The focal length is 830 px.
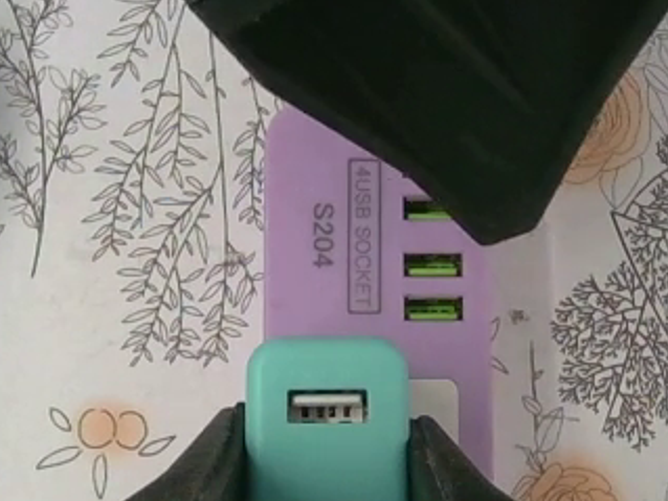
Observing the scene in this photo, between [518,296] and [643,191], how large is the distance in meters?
0.04

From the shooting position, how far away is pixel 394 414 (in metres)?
0.13

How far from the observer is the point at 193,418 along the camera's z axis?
0.20 meters

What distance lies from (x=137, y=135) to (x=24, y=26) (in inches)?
1.59

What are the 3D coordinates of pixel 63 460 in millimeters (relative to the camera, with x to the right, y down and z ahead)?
(-65, 51, 195)

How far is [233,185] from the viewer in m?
0.21

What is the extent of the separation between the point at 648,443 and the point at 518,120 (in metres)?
0.11

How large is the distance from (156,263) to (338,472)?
0.10 m

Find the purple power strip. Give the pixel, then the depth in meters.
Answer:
(321, 277), 0.177 meters

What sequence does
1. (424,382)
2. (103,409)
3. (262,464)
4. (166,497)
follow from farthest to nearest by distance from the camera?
(103,409)
(424,382)
(262,464)
(166,497)

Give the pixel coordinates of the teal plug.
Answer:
(327, 481)

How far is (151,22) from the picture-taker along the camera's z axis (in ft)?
0.71

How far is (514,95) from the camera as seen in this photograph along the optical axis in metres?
0.13

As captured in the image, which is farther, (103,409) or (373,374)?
(103,409)

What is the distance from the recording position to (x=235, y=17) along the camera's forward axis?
0.11 metres

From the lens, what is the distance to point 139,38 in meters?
0.22

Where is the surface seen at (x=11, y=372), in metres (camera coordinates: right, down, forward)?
(-0.078, 0.030, 0.198)

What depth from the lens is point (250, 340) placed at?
8.04 inches

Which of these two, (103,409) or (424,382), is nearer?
(424,382)
